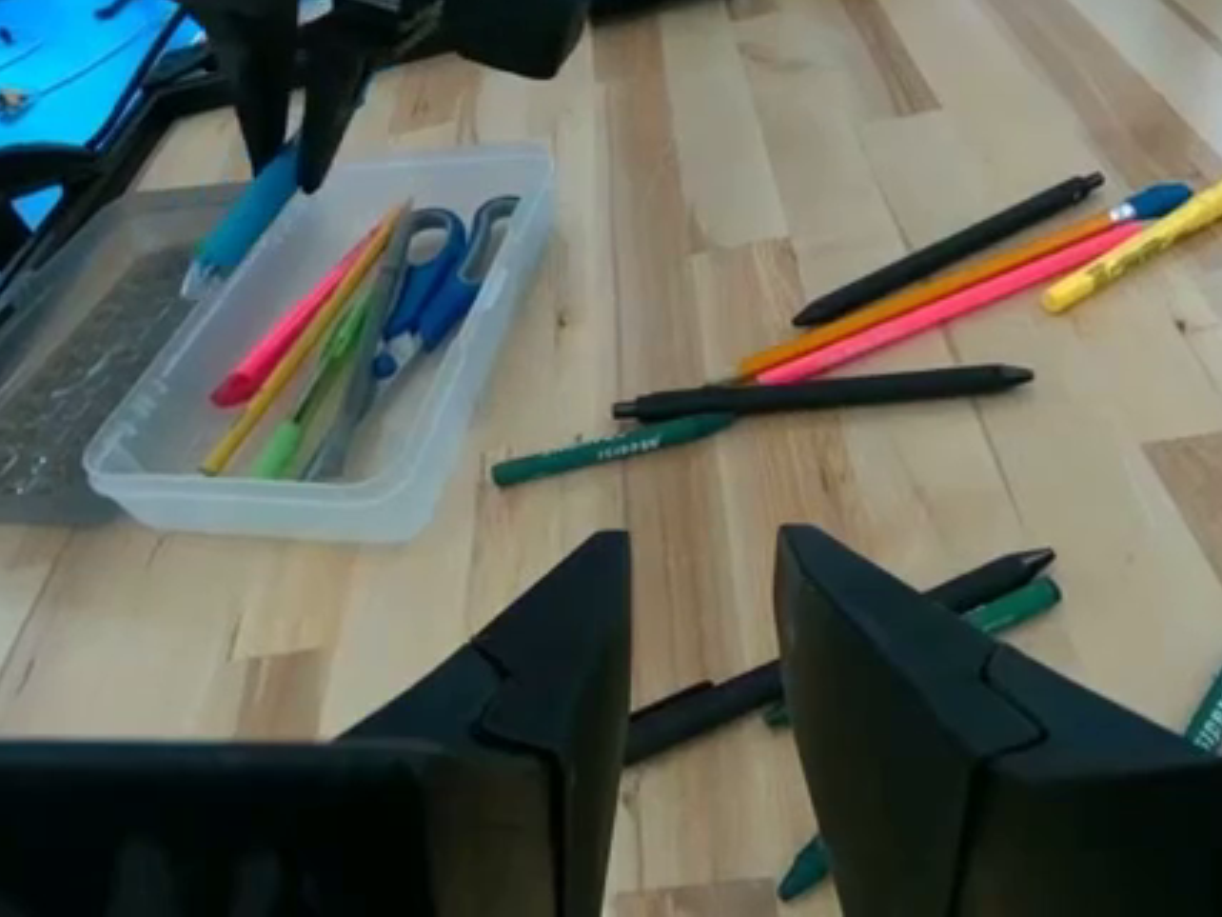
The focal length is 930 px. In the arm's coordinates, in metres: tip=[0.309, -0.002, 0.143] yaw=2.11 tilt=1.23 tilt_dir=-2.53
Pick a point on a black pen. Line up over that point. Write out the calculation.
Black pen: at (829, 395)
Where the gripper would land: below the picture
Offset right in the picture ≈ 0.036 m
Offset up in the picture ≈ 0.179 m
Picture right, in the arm's axes = (cos(yaw), sin(yaw)) = (cos(2.11), sin(2.11)) = (-0.513, 0.858)
Picture up, in the arm's axes = (-sin(yaw), cos(yaw)) = (-0.858, -0.513)
Move = offset right × picture right + offset up × picture up = 0.036 × (-0.513, 0.858) + 0.179 × (-0.858, -0.513) = (-0.172, -0.061) m
Target = tip + move = (0.309, -0.002) + (-0.172, -0.061) = (0.137, -0.063) m
Length of the move = √((-0.172)² + (-0.061)²) = 0.182 m
Already lined up (within 0.02 m)? 0.182 ≥ 0.02, so no
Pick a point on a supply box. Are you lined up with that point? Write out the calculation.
Supply box: at (449, 401)
Where the gripper would land: below the picture
Offset right in the picture ≈ -0.097 m
Offset up in the picture ≈ 0.188 m
Picture right, in the arm's axes = (cos(yaw), sin(yaw)) = (cos(2.11), sin(2.11)) = (-0.513, 0.858)
Picture up, in the arm's axes = (-sin(yaw), cos(yaw)) = (-0.858, -0.513)
Move = offset right × picture right + offset up × picture up = -0.097 × (-0.513, 0.858) + 0.188 × (-0.858, -0.513) = (-0.112, -0.180) m
Target = tip + move = (0.309, -0.002) + (-0.112, -0.180) = (0.197, -0.182) m
Length of the move = √((-0.112)² + (-0.180)²) = 0.212 m
Lined up (within 0.02 m)? 0.212 ≥ 0.02, so no
